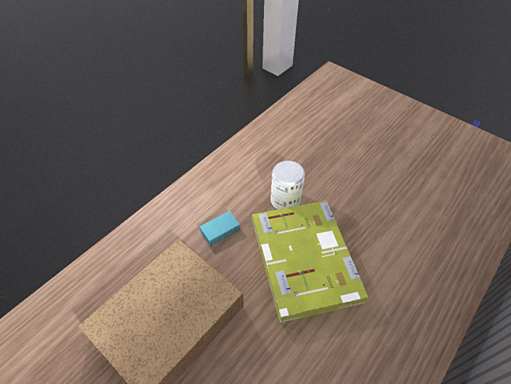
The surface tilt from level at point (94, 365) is 0 degrees.
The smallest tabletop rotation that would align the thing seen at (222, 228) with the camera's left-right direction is 33 degrees.
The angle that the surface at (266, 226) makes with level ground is 0 degrees.
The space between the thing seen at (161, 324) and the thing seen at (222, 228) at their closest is 5.5 cm.
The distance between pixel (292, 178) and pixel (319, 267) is 20.2 cm.
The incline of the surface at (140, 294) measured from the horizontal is 0 degrees.
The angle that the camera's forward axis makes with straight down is 38 degrees.
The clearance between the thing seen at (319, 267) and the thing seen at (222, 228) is 3.3 cm.
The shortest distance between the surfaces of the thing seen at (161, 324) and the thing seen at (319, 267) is 6.4 cm.
